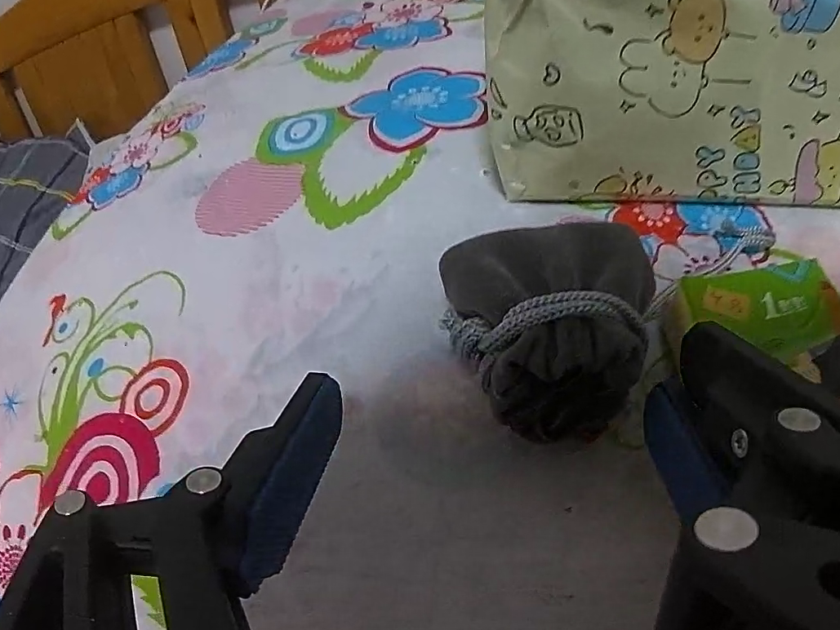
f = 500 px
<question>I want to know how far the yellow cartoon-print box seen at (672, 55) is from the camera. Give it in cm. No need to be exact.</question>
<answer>14 centimeters</answer>
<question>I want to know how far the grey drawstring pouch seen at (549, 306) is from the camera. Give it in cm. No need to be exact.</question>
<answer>11 centimeters</answer>
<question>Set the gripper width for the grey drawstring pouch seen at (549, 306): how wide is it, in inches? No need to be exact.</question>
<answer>2 inches</answer>
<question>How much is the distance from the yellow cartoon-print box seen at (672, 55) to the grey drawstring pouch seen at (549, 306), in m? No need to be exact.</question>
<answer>0.09 meters</answer>
